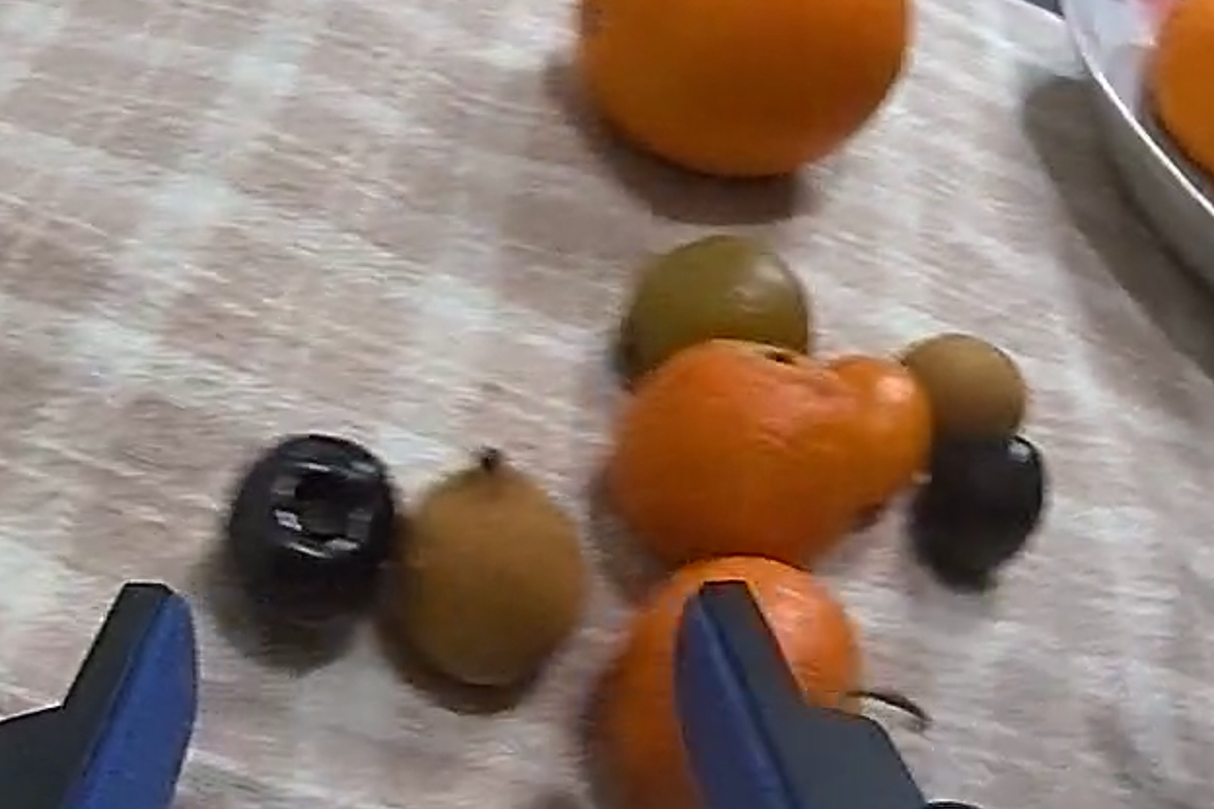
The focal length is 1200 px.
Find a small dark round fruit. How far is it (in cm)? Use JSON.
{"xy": [308, 524], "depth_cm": 14.4}
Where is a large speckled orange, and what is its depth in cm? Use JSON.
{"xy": [740, 32], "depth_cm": 21.9}
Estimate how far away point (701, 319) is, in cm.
19.4
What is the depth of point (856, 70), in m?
0.229
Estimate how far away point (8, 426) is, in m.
0.162
